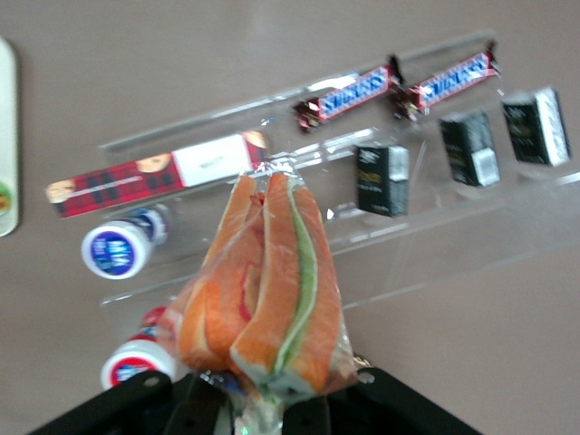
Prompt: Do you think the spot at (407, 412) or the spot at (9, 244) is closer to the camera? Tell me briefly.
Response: The spot at (407, 412) is closer.

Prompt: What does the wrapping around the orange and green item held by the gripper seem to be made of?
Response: Clear plastic

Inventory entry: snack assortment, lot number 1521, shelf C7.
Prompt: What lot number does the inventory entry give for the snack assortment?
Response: The lot number for the snack assortment is 1521.

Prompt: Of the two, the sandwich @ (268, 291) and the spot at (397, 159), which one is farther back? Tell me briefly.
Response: The spot at (397, 159) sits farther back.

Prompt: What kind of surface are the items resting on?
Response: A plain grey-beige surface

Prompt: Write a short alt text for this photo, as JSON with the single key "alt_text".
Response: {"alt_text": "A black gripper holds a plastic-wrapped orange and green item above a table with a clear tray, wrapped candies, small dark boxes and white-capped containers."}

